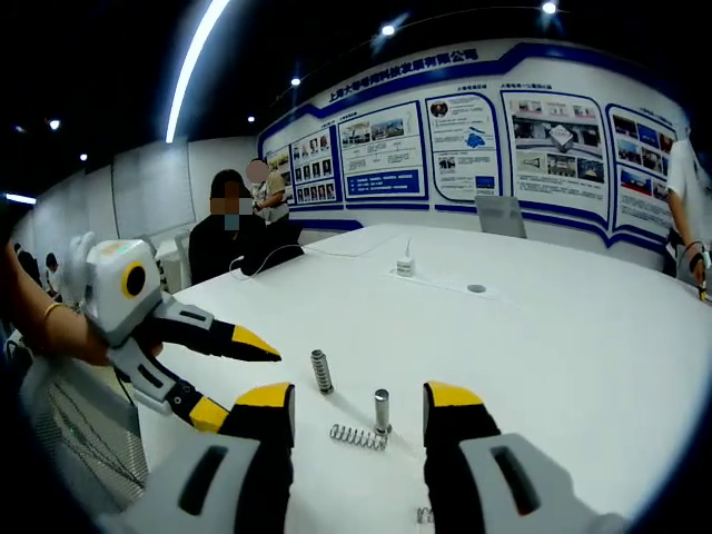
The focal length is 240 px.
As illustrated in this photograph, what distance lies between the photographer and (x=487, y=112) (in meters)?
1.45

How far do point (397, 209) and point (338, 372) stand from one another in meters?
2.45

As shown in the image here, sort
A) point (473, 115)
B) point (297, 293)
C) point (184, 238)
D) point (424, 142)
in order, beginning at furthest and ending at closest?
point (424, 142), point (473, 115), point (184, 238), point (297, 293)

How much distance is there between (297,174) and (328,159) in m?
0.80

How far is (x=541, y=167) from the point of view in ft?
4.40

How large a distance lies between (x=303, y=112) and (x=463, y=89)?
8.054 feet

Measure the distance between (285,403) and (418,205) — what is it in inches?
97.08

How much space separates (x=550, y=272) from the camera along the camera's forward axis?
473mm

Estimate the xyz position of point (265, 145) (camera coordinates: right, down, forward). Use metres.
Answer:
(-1.885, -2.586, 3.868)

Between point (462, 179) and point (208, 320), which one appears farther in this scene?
point (462, 179)

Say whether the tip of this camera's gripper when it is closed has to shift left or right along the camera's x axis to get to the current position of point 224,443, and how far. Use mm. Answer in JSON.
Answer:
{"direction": "left", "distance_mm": 44}

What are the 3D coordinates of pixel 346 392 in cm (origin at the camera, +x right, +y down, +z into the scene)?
(-1.5, 13.1, 23.9)

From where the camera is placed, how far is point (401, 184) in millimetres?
2369

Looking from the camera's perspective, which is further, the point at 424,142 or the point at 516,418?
the point at 424,142

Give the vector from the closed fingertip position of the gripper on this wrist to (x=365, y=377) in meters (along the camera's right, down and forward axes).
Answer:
(0.002, 0.059, 0.133)

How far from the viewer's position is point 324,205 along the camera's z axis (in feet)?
10.90

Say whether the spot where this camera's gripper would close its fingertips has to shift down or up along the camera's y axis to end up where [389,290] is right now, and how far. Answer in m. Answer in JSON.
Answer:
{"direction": "up", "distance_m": 0.029}

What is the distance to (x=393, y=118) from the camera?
2088mm

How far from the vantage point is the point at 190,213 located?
346.9 centimetres

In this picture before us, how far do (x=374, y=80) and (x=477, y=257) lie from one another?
102.10 inches

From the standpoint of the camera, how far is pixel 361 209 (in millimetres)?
2891

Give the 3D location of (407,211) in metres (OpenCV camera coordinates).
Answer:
(0.519, -0.690, 2.456)

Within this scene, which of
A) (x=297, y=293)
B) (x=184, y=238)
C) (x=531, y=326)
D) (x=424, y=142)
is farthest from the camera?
(x=424, y=142)

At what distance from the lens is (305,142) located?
3.11 meters

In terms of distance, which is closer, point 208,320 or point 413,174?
point 208,320

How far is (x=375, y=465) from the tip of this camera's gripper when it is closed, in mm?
104

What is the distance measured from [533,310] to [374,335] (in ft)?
0.95
